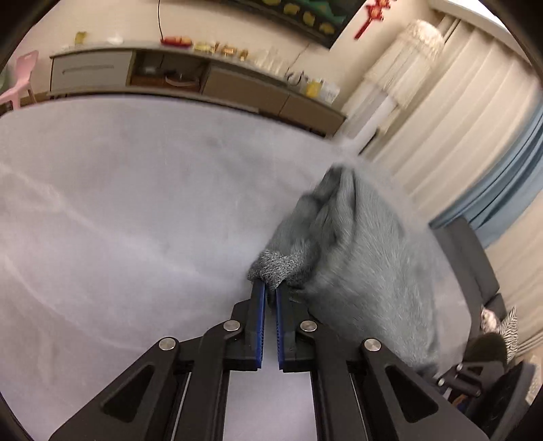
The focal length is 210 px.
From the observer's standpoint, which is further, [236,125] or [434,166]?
[434,166]

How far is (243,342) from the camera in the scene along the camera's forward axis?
0.075 m

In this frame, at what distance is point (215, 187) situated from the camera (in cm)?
23.4

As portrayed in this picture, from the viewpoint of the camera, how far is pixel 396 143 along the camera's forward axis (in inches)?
66.59

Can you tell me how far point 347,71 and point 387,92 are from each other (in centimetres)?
46.3

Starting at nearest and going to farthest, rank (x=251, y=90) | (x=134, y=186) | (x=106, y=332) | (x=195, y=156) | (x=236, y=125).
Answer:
(x=106, y=332) → (x=134, y=186) → (x=195, y=156) → (x=236, y=125) → (x=251, y=90)

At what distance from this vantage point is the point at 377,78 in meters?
1.383

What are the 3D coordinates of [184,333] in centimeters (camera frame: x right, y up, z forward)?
(-6.2, -7.2, 13.0)

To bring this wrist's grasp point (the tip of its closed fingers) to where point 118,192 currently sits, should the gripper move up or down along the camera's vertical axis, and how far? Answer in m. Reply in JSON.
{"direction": "up", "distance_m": 0.075}

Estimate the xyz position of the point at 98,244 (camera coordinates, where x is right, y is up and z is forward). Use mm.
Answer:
(-142, -10, 131)

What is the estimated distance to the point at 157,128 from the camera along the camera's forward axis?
0.828 ft

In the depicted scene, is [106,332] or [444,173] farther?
[444,173]

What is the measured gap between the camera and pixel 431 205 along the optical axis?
1.523m

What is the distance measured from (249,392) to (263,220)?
17.3 cm

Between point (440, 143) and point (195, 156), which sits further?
point (440, 143)

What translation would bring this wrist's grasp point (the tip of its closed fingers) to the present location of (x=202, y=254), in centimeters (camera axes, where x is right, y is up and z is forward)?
(-5.9, 1.6, 4.6)

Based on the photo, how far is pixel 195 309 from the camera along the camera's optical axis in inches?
5.71

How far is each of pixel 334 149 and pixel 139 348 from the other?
58.9cm

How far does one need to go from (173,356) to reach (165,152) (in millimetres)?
246

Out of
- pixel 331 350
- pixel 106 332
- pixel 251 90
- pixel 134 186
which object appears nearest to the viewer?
pixel 331 350

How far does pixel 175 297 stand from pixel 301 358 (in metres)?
0.113

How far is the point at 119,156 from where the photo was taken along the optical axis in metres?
0.191

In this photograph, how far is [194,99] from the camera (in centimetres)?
116.0

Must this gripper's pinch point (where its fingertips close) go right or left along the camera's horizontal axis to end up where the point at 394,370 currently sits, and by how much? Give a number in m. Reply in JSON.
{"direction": "right", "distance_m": 0.045}

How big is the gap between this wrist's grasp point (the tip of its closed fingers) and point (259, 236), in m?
0.093

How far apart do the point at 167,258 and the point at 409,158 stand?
2.186 meters

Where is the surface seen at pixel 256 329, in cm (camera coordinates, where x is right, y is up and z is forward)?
(-0.6, -4.0, 8.0)
